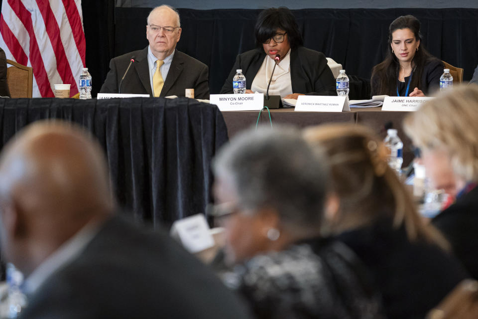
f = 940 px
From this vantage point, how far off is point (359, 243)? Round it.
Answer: around 8 ft
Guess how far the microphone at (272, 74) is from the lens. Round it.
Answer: around 16 ft
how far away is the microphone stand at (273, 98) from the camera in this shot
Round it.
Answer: around 15 ft
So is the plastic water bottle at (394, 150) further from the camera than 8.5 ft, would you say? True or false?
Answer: true
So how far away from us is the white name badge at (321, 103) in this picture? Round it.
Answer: around 15 ft
